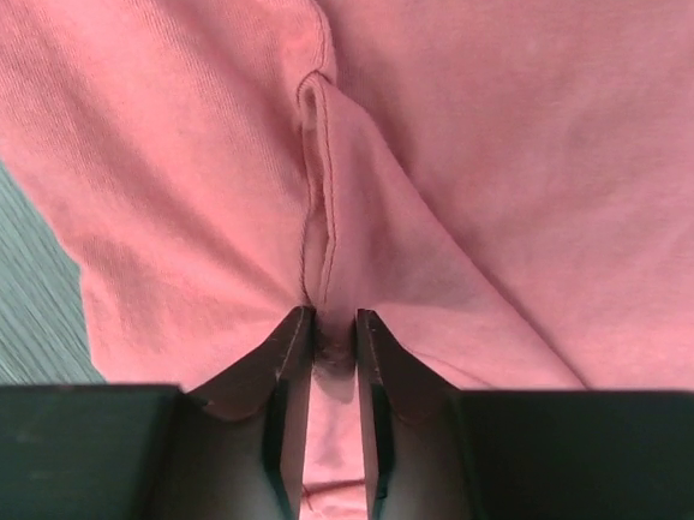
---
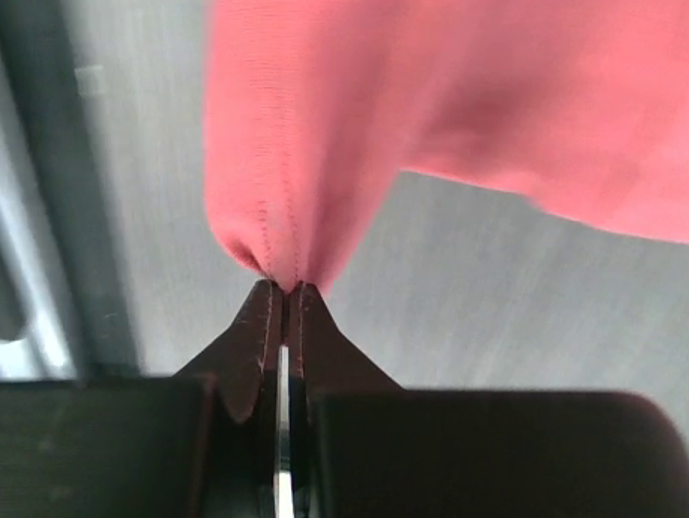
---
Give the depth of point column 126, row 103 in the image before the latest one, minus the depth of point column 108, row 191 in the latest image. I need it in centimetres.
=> -7cm
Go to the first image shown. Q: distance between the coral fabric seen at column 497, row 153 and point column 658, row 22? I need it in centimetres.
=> About 5cm
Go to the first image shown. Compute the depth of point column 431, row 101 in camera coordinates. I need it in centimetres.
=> About 13cm
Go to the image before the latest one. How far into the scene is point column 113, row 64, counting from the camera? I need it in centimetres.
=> About 12cm
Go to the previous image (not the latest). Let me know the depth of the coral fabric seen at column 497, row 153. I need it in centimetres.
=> About 14cm
